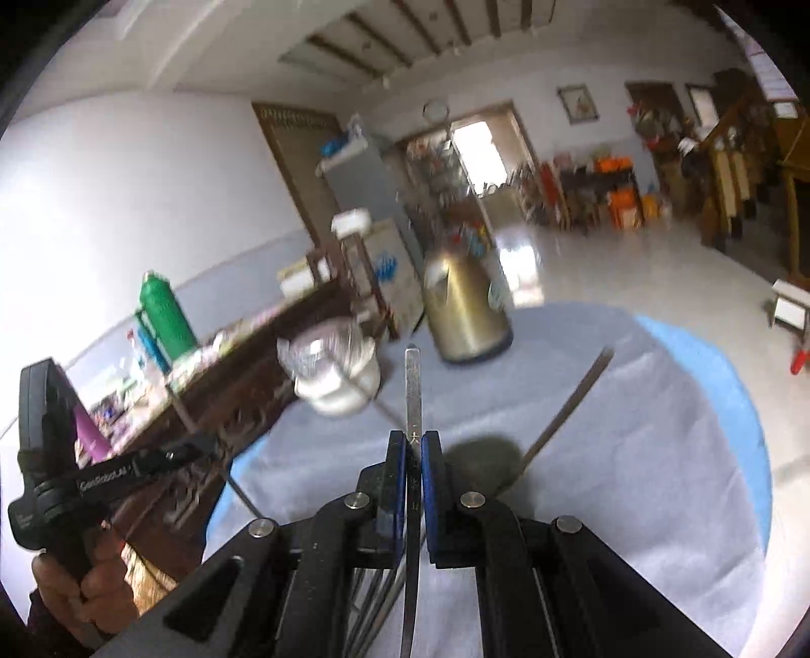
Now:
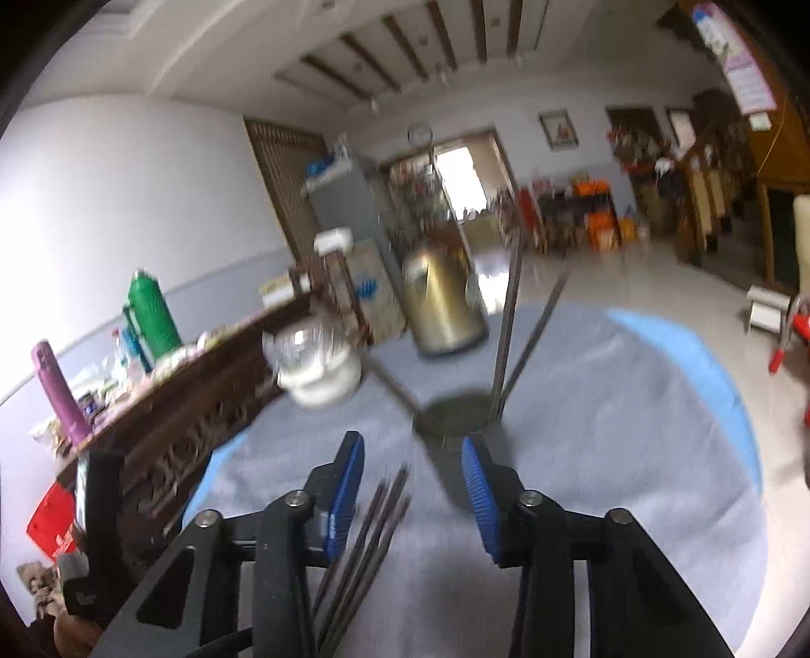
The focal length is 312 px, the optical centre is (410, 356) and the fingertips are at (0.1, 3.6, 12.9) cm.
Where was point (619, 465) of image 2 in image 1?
[640, 509]
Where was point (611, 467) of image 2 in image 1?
[631, 511]
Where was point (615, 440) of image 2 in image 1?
[638, 479]
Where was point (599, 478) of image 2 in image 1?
[617, 522]
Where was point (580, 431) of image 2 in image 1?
[604, 465]
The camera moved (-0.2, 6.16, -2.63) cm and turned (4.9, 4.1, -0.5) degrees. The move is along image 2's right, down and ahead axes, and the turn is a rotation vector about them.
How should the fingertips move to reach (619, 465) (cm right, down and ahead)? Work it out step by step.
Same point in image 1: (640, 509)
Lens distortion: too large to triangulate
Depth ≈ 24.0 cm
Right of the camera ≈ 20.5 cm
Down from the camera ≈ 10.6 cm
Offset = (right, down, depth) − fingertips = (20.5, 10.6, 24.0) − (0.1, 3.6, 12.9) = (20.4, 7.0, 11.1) cm
Would closing now pinch that exact spot? no
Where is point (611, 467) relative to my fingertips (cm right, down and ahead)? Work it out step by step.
Same point in image 1: (631, 511)
Lens distortion: too large to triangulate
Depth ≈ 24.3 cm
Right of the camera ≈ 19.6 cm
Down from the camera ≈ 10.8 cm
Offset = (right, down, depth) − fingertips = (19.6, 10.8, 24.3) − (0.1, 3.6, 12.9) = (19.5, 7.2, 11.4) cm
Would closing now pinch that exact spot? no
